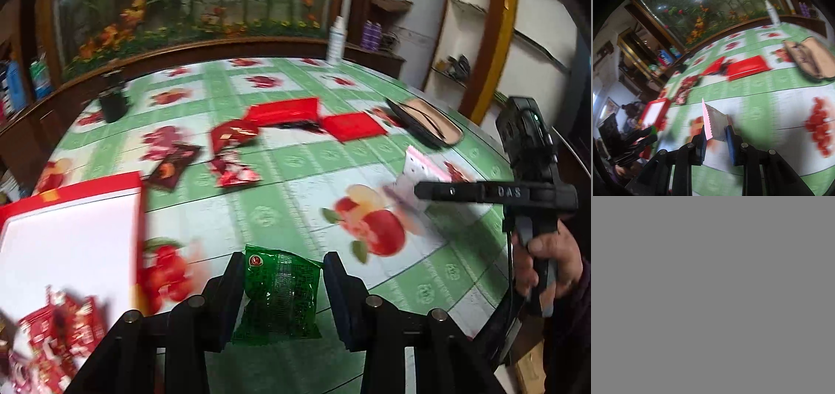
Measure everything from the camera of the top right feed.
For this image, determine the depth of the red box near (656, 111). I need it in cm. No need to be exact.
About 38 cm
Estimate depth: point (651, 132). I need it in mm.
About 195 mm
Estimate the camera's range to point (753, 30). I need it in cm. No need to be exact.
About 38 cm
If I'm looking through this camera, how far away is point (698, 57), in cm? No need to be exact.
About 53 cm
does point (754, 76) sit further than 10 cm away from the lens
Yes
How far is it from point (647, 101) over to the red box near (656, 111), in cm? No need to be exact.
About 427 cm
